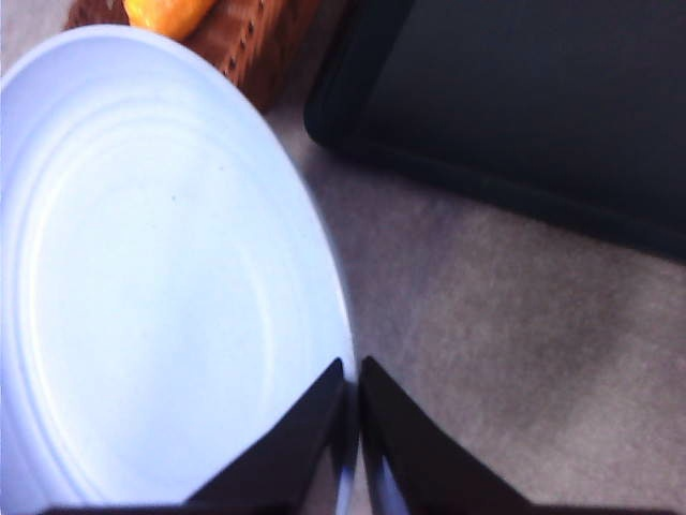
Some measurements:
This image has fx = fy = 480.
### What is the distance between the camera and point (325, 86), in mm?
The depth is 301 millimetres.

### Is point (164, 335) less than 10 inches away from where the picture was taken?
yes

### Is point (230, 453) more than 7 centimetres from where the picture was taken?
yes

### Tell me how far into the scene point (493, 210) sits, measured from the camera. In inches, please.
About 9.4 inches from the camera.

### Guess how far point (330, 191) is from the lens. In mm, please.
Close to 290 millimetres.

